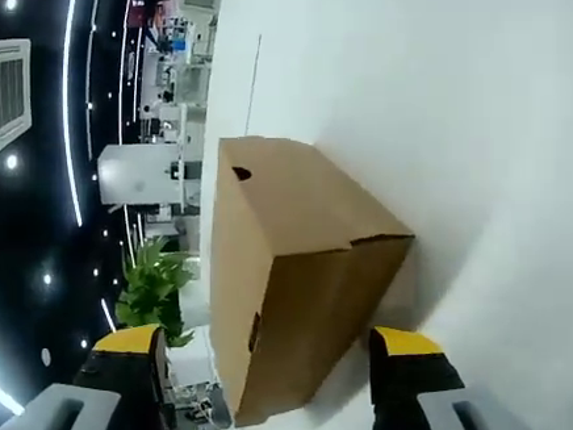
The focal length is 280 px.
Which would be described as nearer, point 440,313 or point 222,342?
point 440,313

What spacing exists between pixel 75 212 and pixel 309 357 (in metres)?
4.618

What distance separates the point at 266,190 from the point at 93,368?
0.127 metres

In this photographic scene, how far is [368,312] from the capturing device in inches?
7.32

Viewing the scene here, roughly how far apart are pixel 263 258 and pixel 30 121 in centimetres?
313.7

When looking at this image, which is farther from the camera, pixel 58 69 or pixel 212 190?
pixel 58 69

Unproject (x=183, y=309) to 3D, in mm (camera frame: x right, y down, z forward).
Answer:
(-277, 262, 690)

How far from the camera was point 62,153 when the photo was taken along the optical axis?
2897 millimetres

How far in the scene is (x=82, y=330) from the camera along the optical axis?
331.8 centimetres

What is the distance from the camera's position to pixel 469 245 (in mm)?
119

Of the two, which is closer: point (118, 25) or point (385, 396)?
point (385, 396)

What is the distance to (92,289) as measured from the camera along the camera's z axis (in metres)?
3.979

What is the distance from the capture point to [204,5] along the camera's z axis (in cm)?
156.5

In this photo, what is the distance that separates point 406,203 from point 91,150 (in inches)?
231.10

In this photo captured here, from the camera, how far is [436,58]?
122 mm

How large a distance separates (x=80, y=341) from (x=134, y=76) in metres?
5.695

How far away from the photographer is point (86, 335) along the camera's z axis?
11.207ft

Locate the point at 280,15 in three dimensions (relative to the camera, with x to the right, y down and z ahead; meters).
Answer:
(-0.001, -0.278, 0.313)

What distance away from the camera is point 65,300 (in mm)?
2919

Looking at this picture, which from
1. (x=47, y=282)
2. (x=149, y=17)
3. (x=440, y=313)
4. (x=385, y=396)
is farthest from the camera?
(x=47, y=282)

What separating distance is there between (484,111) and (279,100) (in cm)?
27.6

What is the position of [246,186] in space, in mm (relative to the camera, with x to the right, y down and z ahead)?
(-24, -17, 162)

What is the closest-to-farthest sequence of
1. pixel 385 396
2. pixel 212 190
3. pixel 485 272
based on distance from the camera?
pixel 385 396
pixel 485 272
pixel 212 190
